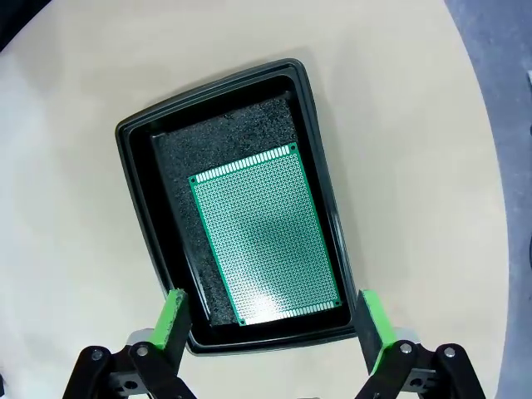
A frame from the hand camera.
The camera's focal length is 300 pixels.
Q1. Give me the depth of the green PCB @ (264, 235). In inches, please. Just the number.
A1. 8.2

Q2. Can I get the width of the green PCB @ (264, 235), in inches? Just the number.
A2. 3.1

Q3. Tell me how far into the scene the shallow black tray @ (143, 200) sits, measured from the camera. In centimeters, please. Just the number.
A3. 20.4

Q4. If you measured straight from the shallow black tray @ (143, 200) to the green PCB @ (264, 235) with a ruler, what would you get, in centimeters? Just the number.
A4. 9.2

